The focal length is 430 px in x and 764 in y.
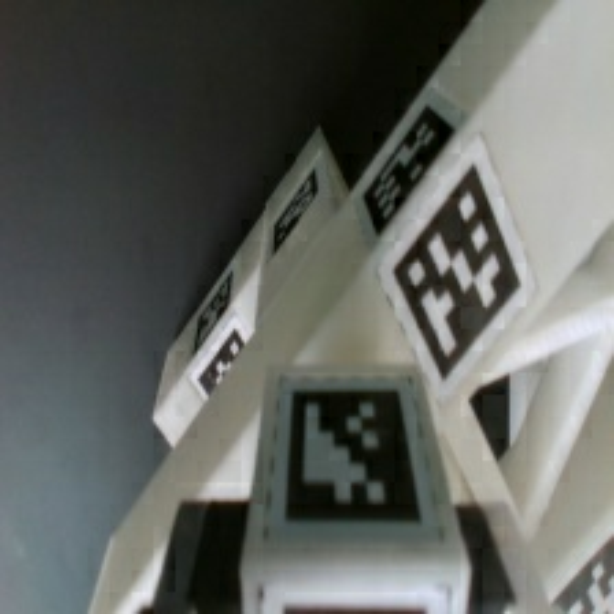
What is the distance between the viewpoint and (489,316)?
0.322 ft

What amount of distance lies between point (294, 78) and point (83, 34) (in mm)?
83

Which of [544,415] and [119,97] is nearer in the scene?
[544,415]

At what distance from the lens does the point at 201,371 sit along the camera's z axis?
17.1cm

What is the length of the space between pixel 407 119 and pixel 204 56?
0.314 feet

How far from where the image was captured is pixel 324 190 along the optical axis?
0.143m

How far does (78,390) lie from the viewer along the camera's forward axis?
0.202 metres

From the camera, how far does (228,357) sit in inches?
6.74

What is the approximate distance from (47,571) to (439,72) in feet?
0.762

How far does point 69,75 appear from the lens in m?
0.173

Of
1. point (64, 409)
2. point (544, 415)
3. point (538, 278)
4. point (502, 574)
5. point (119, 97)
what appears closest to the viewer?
point (502, 574)

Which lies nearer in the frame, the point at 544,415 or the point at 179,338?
the point at 544,415

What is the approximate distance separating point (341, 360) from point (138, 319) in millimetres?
129

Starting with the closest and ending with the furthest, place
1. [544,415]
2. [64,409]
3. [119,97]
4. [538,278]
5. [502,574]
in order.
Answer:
[502,574]
[538,278]
[544,415]
[119,97]
[64,409]

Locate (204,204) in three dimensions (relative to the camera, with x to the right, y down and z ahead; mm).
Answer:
(-46, -24, 187)

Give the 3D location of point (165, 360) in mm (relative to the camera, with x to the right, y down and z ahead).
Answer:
(-65, 15, 195)

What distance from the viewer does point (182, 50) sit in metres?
0.174

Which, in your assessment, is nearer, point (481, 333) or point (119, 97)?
point (481, 333)

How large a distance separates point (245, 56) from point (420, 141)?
0.096 meters

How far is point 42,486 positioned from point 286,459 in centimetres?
19.5

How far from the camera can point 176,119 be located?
17.9cm

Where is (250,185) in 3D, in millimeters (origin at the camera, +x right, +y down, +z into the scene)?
(-26, -28, 187)

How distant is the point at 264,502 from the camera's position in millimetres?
65
